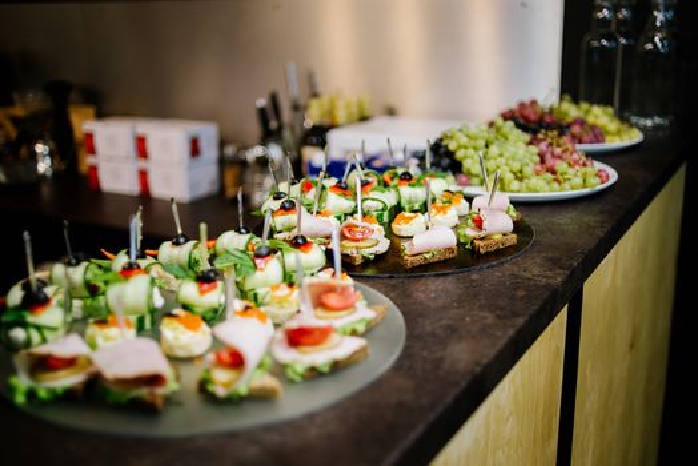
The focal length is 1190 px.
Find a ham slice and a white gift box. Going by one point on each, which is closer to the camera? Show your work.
Ham slice: pixel (59, 352), depth ≈ 105.2 cm
White gift box: pixel (177, 141), depth ≈ 219.4 cm
Depths: 105.2 < 219.4
Closer: ham slice
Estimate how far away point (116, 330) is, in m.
1.102
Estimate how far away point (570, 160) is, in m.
1.590
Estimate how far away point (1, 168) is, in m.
2.369
